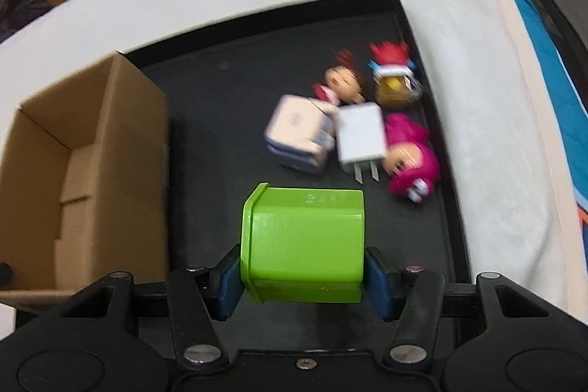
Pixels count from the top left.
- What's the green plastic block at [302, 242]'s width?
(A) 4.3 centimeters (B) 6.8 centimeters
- A
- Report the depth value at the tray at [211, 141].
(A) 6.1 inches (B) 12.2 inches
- B
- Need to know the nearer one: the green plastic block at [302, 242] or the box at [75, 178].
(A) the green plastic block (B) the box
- A
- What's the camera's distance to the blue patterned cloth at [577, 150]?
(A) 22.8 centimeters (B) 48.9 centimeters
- A
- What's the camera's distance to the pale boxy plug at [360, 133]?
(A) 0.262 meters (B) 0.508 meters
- A
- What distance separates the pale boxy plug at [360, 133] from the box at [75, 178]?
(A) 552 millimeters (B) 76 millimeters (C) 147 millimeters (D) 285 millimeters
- D
